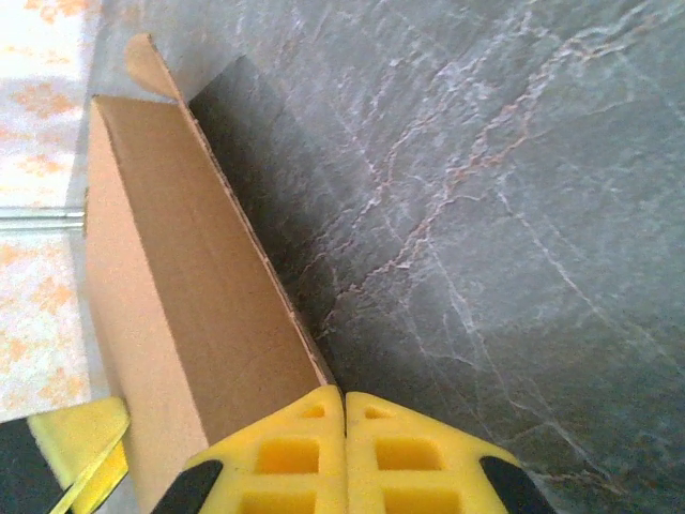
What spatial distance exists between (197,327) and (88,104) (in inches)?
16.61

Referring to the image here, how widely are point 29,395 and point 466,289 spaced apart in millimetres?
710

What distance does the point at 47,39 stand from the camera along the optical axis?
1.202 feet

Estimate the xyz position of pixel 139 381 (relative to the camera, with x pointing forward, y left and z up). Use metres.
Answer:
(0.167, 0.084, -0.052)

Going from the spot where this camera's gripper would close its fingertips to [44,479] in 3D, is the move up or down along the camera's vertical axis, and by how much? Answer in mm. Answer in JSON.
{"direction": "down", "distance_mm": 57}

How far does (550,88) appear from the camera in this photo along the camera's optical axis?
0.08 meters

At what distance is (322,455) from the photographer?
0.216ft

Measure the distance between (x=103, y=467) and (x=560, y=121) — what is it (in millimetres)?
257

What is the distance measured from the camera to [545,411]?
81 millimetres

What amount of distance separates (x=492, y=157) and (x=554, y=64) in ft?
0.06

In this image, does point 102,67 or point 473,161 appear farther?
point 102,67

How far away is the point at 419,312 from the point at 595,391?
42 millimetres

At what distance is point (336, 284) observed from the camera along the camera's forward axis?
0.13 meters

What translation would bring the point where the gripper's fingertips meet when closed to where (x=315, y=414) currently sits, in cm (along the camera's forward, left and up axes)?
(-1.2, 0.7, 0.4)

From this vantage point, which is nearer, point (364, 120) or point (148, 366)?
point (364, 120)

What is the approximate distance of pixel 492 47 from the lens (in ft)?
0.28

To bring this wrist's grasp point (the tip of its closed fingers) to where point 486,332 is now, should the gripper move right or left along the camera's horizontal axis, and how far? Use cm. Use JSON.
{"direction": "right", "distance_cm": 3.0}

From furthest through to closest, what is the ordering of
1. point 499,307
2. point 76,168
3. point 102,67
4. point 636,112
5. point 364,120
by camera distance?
point 76,168 → point 102,67 → point 364,120 → point 499,307 → point 636,112

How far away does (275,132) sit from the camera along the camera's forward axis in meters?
0.15

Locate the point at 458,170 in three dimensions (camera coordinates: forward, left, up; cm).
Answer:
(9.2, -2.5, 1.8)

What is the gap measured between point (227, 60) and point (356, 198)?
0.336 feet

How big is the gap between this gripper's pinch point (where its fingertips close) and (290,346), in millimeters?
36

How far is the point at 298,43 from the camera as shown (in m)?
0.14

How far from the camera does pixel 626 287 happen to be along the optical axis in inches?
2.71

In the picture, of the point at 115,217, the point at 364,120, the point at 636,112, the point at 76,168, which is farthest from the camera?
the point at 76,168

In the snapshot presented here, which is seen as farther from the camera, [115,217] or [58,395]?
[58,395]

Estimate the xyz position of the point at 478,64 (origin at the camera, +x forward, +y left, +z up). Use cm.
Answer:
(8.6, -2.7, 3.9)
